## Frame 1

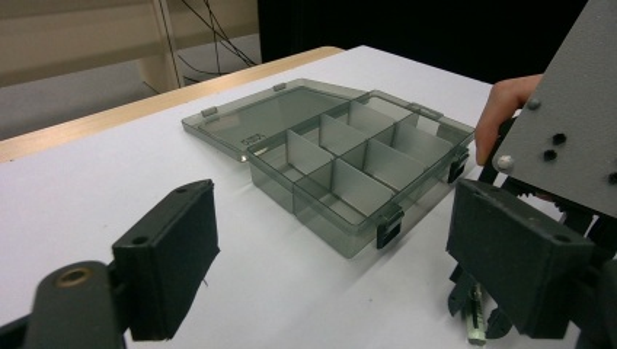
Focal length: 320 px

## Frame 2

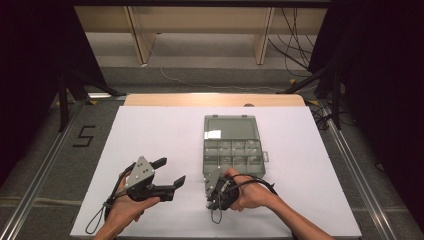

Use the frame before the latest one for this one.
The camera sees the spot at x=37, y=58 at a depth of one hundred thirty centimetres.
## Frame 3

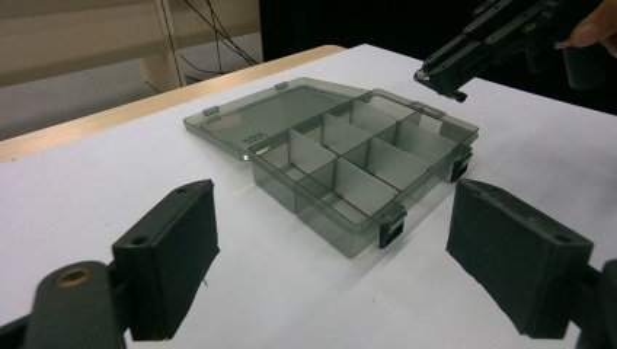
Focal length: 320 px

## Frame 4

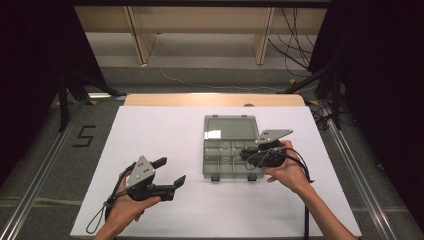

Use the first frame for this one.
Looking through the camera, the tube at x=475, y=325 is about twenty centimetres away.
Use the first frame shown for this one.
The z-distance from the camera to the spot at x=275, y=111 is forty-two centimetres.
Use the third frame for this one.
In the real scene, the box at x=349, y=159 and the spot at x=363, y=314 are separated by thirteen centimetres, point to point.
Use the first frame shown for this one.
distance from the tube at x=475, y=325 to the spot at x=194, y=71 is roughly two hundred thirty centimetres
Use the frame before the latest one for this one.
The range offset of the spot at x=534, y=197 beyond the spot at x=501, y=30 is eight centimetres.
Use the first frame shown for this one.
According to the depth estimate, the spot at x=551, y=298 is seven centimetres from the camera.
